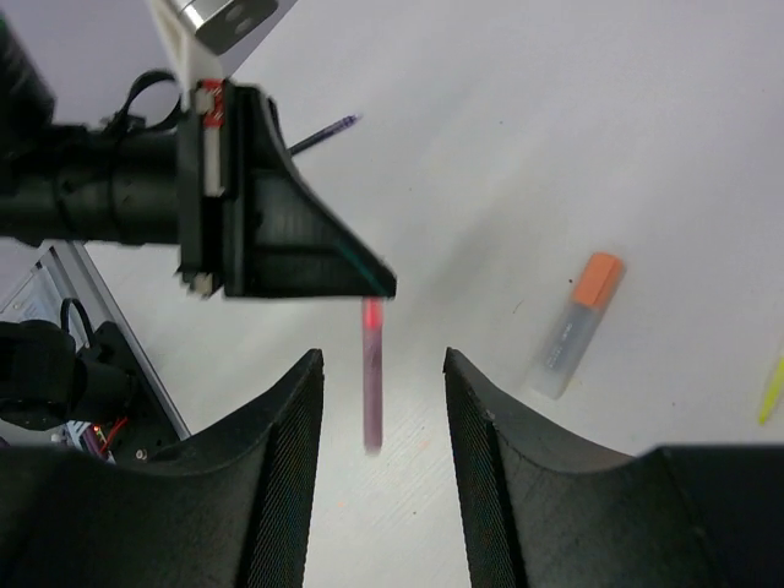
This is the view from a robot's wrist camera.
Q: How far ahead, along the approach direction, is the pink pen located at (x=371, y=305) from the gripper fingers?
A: approximately 8.2 cm
